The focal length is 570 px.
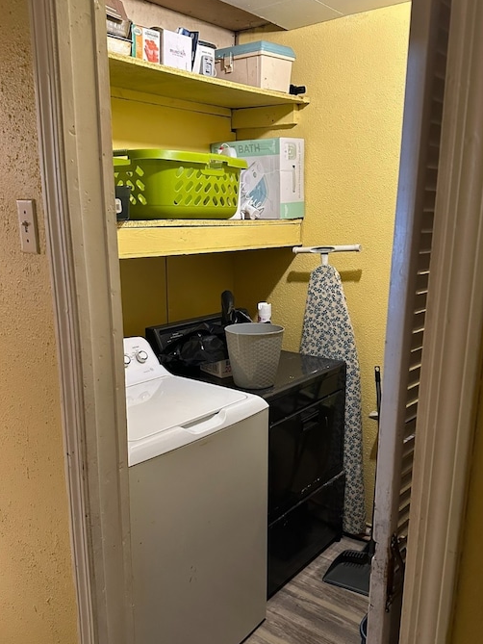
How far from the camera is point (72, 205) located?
1.13 meters

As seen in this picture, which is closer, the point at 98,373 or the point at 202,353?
the point at 98,373

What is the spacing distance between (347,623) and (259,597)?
36 centimetres

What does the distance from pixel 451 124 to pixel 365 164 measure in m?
1.80

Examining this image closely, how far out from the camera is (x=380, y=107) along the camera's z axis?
90.7 inches

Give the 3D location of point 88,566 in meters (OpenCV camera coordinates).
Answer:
(-0.34, 0.55, 1.27)

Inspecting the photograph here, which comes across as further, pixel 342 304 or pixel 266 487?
pixel 342 304

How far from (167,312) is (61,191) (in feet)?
4.67

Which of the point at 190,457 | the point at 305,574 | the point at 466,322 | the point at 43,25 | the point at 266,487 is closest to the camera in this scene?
the point at 466,322

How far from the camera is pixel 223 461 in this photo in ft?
5.86

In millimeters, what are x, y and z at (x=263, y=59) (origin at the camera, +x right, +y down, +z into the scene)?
(84, -1008, 2264)

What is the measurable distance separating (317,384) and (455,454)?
62.5 inches

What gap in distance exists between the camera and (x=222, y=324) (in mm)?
2503

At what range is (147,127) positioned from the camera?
2.32 meters

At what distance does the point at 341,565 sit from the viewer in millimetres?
2379

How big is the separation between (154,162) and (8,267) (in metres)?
0.75

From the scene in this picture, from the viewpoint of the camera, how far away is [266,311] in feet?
8.41

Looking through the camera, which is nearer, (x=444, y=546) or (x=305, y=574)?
(x=444, y=546)

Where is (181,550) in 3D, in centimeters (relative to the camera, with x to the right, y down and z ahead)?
(-18, 69, 169)

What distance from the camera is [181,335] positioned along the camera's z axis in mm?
2385

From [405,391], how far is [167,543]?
1.13 m

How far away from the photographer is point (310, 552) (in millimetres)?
2404

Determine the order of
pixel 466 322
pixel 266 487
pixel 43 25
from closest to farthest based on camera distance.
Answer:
1. pixel 466 322
2. pixel 43 25
3. pixel 266 487
